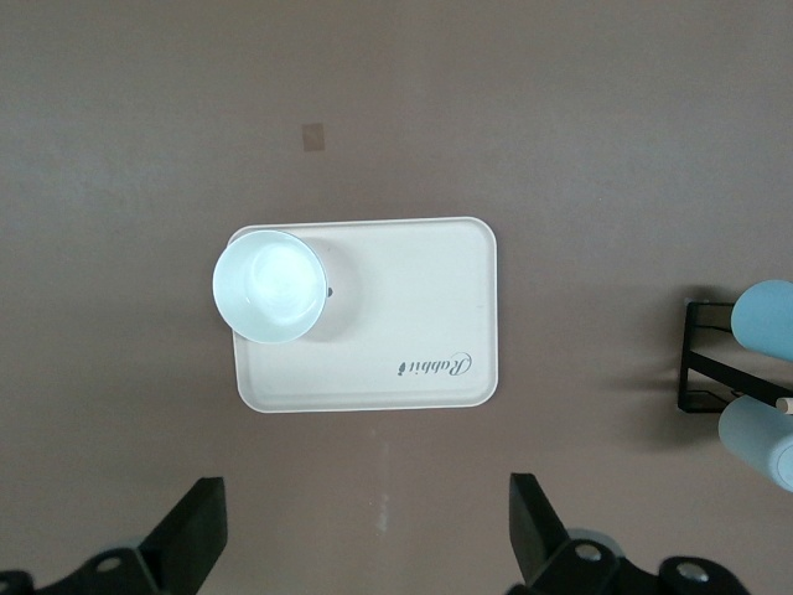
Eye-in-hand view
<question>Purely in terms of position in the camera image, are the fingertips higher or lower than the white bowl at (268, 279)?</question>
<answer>lower</answer>
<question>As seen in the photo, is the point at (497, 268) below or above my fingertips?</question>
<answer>above</answer>
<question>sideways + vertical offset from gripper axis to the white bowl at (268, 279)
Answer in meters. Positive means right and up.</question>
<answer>[-0.139, 0.055]</answer>
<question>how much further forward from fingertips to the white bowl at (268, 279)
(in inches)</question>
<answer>15.0</answer>
